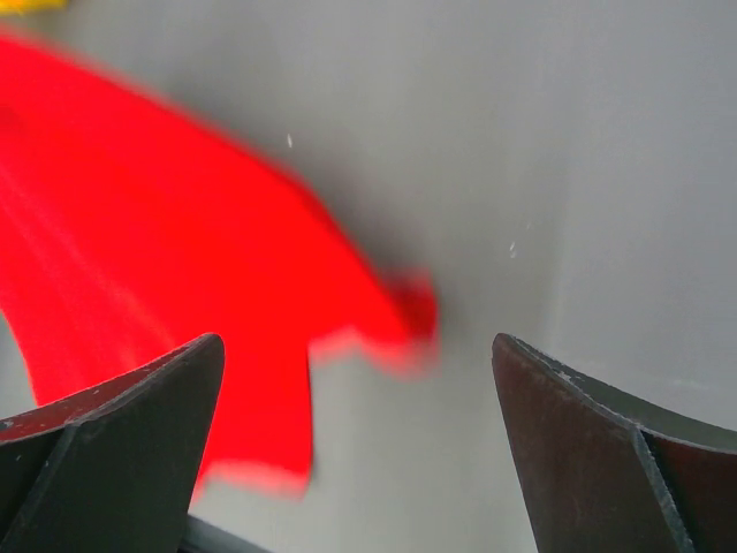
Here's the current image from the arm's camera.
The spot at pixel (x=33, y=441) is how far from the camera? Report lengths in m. around 0.064 m
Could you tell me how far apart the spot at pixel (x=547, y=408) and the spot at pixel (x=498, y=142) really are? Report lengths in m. around 0.208 m
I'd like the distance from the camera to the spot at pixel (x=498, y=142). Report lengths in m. around 0.275 m
